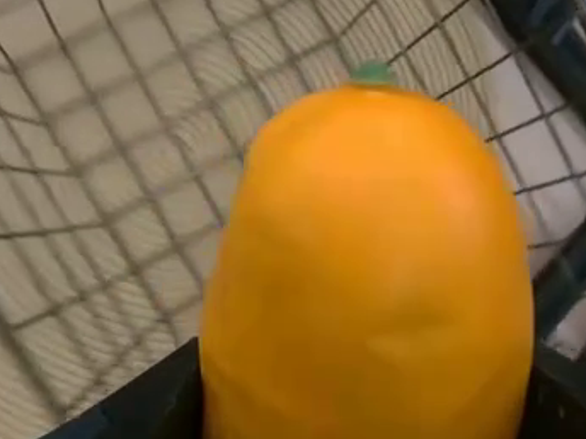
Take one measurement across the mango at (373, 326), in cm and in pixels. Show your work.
Physical span ~ 5.1 cm
Edges: (203, 323), (532, 329)
Apparent span = sqrt((532 - 203)**2 + (329 - 323)**2) = 329 px
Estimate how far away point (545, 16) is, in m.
0.317
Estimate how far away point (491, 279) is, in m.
0.080
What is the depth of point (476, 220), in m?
0.079
